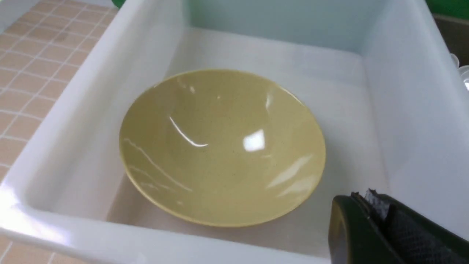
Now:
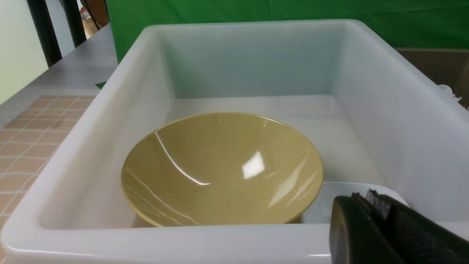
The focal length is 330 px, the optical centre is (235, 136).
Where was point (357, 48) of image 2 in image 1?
[400, 17]
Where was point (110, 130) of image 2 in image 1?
[110, 82]
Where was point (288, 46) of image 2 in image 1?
out of view
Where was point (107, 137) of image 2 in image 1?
[106, 91]
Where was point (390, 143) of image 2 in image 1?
[399, 140]
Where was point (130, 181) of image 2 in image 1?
[126, 143]
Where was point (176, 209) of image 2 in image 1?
[169, 171]
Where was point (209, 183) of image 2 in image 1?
[206, 145]
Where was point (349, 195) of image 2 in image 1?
on the gripper
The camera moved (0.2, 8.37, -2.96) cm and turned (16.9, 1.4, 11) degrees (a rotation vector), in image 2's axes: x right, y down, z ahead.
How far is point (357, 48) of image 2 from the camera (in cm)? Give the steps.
Same point in image 1: (400, 17)
Lens distortion: small
Corrected for the turn = (400, 17) rotated by (-16.9, -1.4, -11) degrees = (364, 94)
Disparity in y = 94 - 48 = 46 px
Pixels from centre = 94 - 136 = -42 px
Depth = (focal length * move down - pixels from centre * move ahead) / disparity = (330 * 8.37 - (-42) * (-2.96)) / 46 = (2762.1 - 124.32) / 46 = 2637.78 / 46 = 57.3 cm
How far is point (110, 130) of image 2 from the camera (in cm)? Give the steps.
Same point in image 1: (110, 82)
Lens distortion: small
Corrected for the turn = (110, 82) rotated by (-16.9, -1.4, -11) degrees = (101, 206)
Disparity in y = 206 - 130 = 76 px
Pixels from centre = 206 - 136 = 70 px
Depth = (focal length * move down - pixels from centre * move ahead) / disparity = (330 * 8.37 - 70 * (-2.96)) / 76 = (2762.1 - (-207.2)) / 76 = 2969.3 / 76 = 39.1 cm
